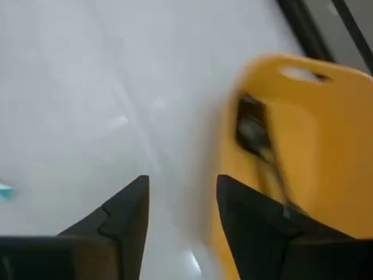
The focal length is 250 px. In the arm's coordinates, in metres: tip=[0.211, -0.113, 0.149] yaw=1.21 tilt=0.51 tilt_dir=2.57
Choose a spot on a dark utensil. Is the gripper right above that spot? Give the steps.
Dark utensil: pixel (258, 144)
Spot straight below the gripper: (151, 178)
Error right in the image ≈ 0.115 m
Error up in the image ≈ 0.038 m
Image right, in the arm's axes = (cos(yaw), sin(yaw)) = (cos(1.21), sin(1.21)) = (0.353, 0.936)
Image up, in the arm's axes = (-sin(yaw), cos(yaw)) = (-0.936, 0.353)
Move = error right · image right + error up · image up = 0.115 · (0.353, 0.936) + 0.038 · (-0.936, 0.353) = (0.005, 0.121) m
Target = tip + move = (0.211, -0.113) + (0.005, 0.121) = (0.216, 0.008) m
Length of the move = √(0.005² + 0.121²) = 0.121 m
Lined up (within 0.02 m)? 0.121 ≥ 0.02, so no
